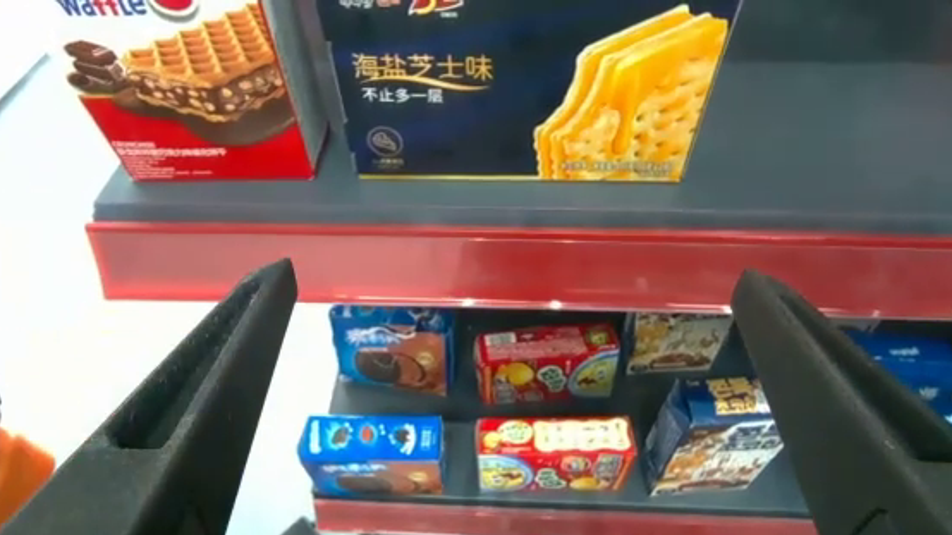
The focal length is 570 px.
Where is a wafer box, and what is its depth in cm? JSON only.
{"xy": [193, 86], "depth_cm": 24.3}
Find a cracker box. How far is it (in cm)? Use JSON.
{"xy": [519, 86], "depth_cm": 23.5}
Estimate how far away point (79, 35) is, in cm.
22.5
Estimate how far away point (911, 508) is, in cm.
7.3
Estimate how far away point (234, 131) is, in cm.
26.2
